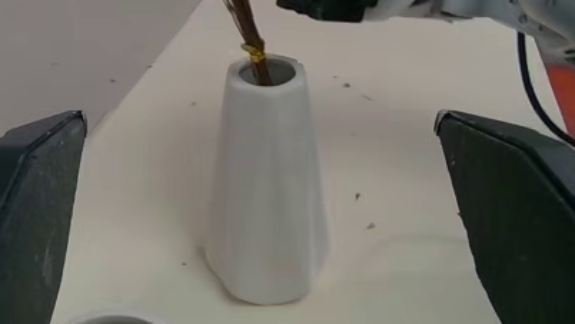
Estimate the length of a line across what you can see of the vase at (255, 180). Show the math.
True span ≈ 5.7 cm
Endpoints: (215, 180), (319, 180)
Span in pixels = 319 - 215 = 104 px
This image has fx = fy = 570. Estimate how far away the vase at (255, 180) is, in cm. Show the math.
Depth = focal length · true span / span in pixels = 570 · 5.7 / 104 = 31.2 cm
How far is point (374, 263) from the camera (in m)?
0.356
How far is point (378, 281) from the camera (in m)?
0.344
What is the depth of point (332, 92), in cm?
53.0
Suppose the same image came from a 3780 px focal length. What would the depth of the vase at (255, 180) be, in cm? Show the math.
Depth = focal length · true span / span in pixels = 3780 · 5.7 / 104 = 207.2 cm
